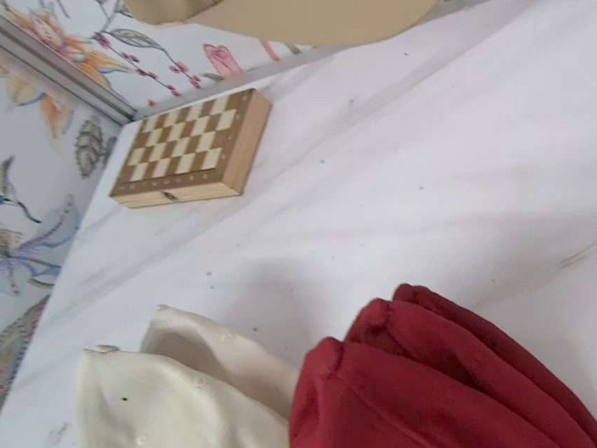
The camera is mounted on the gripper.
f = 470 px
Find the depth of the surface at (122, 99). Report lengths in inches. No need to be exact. 36 in
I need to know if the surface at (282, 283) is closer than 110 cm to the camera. Yes
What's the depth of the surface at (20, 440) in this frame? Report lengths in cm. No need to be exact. 68 cm
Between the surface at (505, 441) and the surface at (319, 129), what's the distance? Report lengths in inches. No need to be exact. 16 in
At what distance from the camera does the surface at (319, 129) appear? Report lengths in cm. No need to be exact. 54 cm
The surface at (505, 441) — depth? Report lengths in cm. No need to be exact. 19 cm
